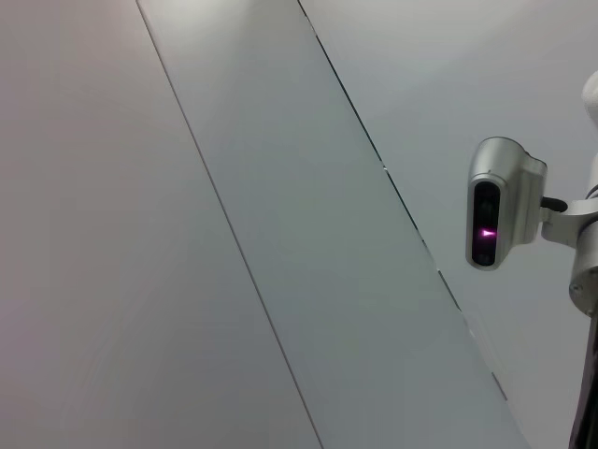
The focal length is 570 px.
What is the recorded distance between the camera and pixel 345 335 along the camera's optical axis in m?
0.747

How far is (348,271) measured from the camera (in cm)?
82.1

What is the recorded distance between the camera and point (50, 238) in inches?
20.40

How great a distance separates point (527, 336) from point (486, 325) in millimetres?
67

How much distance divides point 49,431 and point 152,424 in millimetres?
90

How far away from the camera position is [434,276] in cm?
100.3

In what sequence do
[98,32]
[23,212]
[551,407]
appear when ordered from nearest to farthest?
[23,212] < [98,32] < [551,407]

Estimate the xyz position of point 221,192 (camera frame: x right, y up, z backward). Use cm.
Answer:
(-8.8, 4.3, -70.8)

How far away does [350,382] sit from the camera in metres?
0.711

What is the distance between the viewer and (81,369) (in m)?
0.482

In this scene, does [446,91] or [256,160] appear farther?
[446,91]

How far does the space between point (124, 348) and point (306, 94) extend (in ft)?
1.954

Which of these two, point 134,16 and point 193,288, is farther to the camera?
point 134,16

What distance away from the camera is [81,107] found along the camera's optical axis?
2.008 feet

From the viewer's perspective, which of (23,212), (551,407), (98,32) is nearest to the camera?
(23,212)

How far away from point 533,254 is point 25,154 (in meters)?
0.751

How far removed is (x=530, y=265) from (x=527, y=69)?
1.008 ft

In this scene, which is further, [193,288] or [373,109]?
[373,109]

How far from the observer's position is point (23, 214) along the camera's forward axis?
1.674 ft

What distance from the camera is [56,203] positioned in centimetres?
53.8

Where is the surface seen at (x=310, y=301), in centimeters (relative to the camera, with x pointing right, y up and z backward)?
(2.3, -9.6, -73.0)

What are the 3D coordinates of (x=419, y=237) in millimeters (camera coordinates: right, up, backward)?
(229, -18, -1032)

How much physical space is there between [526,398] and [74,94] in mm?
819
